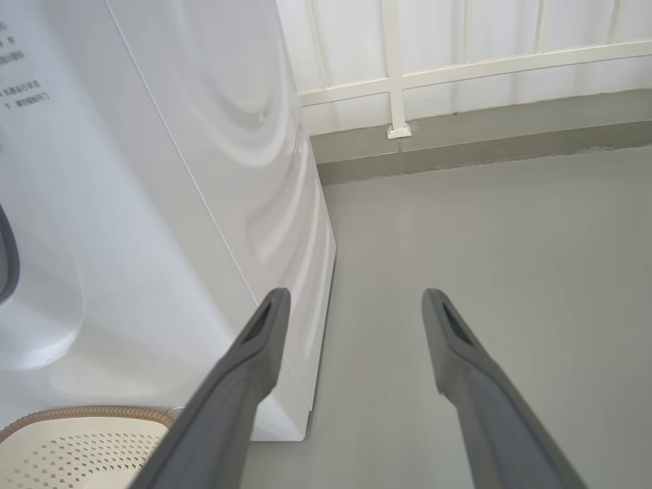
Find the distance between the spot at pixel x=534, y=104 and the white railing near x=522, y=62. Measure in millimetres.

Close to 189 millimetres.

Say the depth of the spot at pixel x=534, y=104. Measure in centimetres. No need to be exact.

I'd say 99 centimetres.

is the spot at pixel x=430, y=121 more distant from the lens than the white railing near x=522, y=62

yes

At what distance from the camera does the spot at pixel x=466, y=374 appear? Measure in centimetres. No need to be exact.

7 centimetres.

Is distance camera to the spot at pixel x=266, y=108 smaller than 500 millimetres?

yes

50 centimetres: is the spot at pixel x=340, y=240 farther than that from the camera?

yes

